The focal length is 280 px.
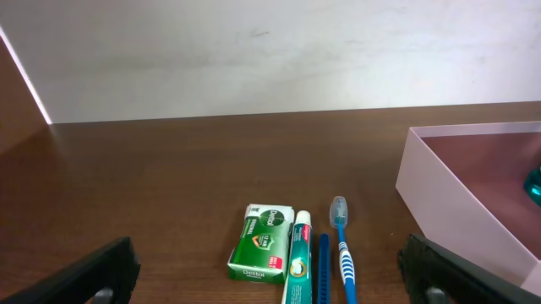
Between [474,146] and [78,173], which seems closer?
[474,146]

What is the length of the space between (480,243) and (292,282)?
0.523 feet

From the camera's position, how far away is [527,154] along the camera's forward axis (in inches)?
13.84

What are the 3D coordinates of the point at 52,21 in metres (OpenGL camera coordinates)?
(-0.435, 0.262, -0.541)

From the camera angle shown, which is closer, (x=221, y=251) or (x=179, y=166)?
(x=221, y=251)

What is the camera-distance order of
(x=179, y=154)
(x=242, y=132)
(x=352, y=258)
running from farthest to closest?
(x=242, y=132) > (x=179, y=154) > (x=352, y=258)

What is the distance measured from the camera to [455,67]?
0.570m

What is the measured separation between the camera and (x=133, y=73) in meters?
0.592

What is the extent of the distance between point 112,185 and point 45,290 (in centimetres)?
42.1

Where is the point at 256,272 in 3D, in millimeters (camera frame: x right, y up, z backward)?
(-14, -113, -260)

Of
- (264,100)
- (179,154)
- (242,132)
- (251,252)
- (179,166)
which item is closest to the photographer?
(251,252)

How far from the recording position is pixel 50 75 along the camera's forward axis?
600 millimetres

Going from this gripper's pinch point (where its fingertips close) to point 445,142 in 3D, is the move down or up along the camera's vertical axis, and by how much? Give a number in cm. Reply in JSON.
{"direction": "up", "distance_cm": 4.7}

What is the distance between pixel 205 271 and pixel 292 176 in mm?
190

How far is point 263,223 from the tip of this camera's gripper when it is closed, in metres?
0.208

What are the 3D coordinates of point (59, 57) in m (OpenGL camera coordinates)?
(-0.450, 0.203, -0.578)

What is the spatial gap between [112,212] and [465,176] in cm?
48.5

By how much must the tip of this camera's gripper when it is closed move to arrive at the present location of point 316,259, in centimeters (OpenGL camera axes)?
(4.9, -8.0, -19.7)

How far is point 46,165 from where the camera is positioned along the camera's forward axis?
0.496 meters

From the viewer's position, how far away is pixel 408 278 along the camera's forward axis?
91mm

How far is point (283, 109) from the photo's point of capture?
2.068 feet

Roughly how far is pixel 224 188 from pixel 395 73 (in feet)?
1.430

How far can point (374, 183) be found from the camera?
39.7cm

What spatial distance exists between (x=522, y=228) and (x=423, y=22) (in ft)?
1.322

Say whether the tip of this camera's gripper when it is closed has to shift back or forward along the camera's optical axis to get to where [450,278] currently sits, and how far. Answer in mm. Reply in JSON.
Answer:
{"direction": "back", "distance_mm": 25}

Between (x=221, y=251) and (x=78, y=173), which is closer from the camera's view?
(x=221, y=251)

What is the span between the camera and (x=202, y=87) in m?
0.607
